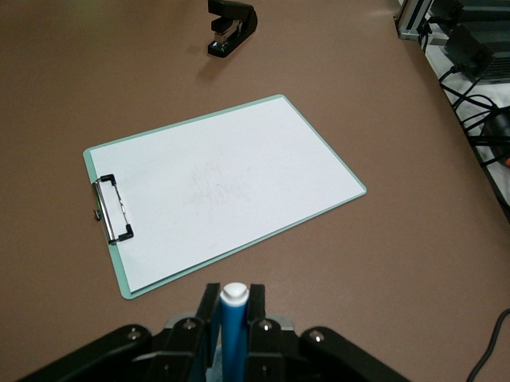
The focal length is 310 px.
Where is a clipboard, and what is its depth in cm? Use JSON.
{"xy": [192, 191], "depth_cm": 37.7}
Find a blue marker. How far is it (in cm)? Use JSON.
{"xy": [234, 294], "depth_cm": 13.7}
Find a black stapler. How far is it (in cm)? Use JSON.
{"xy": [236, 23], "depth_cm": 56.5}
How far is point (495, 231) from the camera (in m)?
0.373
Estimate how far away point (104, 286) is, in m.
0.304
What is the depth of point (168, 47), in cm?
57.2
